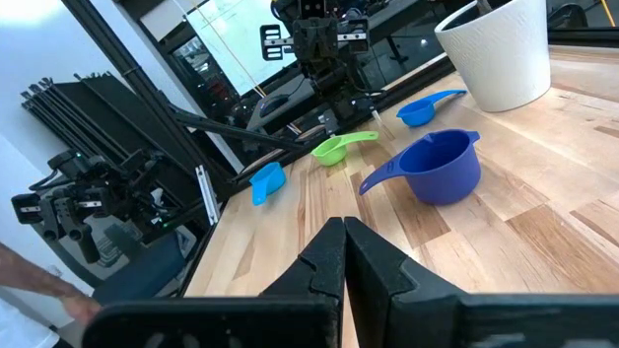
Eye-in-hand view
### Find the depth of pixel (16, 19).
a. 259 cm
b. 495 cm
a

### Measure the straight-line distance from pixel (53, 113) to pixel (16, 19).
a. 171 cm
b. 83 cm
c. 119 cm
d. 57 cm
b

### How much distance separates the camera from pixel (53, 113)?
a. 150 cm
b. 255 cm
b

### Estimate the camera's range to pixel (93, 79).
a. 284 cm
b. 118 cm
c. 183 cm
a

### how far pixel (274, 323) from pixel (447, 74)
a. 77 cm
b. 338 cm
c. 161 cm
a

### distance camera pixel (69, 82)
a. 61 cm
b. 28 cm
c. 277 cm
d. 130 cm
c

